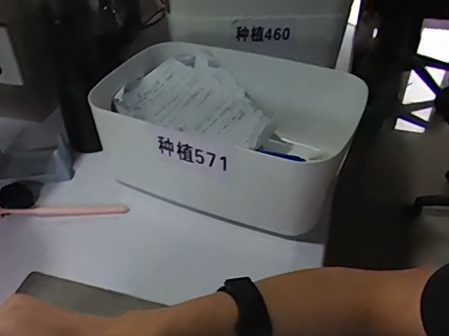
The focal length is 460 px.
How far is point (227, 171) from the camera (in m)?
0.523
